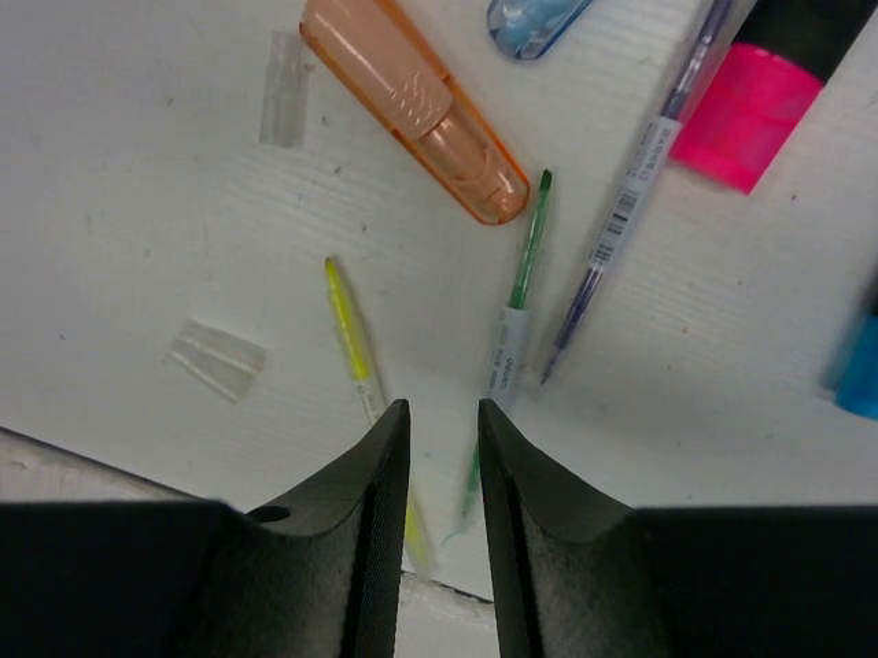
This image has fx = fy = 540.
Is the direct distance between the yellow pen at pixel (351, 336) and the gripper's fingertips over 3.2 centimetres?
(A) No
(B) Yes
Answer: (B)
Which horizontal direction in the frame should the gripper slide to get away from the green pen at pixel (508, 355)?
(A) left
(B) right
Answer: (A)
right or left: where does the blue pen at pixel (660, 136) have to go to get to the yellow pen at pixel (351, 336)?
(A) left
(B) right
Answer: (A)
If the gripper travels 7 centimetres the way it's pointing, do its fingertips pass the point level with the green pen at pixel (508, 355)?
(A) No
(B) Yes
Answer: (B)
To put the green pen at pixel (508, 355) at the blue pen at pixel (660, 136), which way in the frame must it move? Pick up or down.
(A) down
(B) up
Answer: (B)
